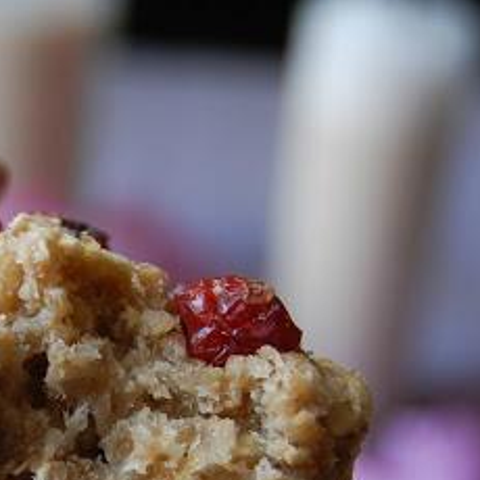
[request] Can you tell how far the white milk in glass at pixel (368,157) is from the camera?
1: 49 centimetres
2: 6 centimetres
3: 12 centimetres
4: 25 centimetres
[reply] 1: 49 centimetres
